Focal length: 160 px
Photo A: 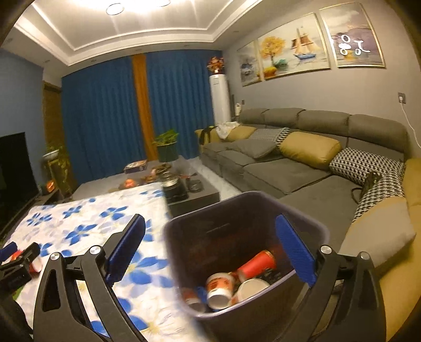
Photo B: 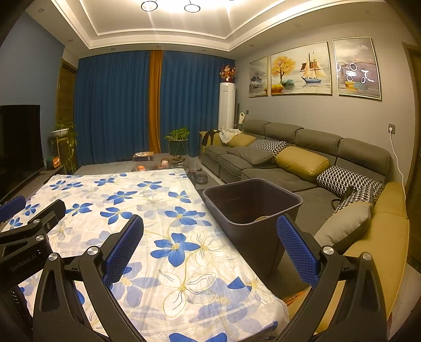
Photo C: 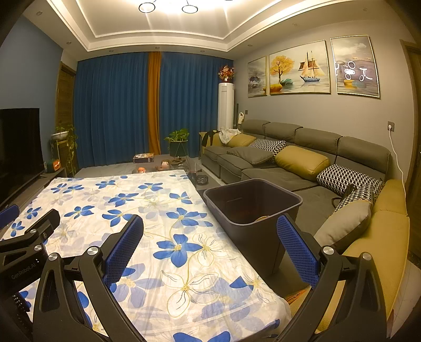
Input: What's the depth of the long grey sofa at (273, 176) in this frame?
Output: About 153 cm.
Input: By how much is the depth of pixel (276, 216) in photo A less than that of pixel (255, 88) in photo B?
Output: 249 cm.
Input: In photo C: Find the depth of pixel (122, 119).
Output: About 291 cm.
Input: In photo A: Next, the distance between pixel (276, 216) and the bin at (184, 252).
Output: About 21 cm.
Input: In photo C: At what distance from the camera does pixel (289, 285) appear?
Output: About 40 cm.
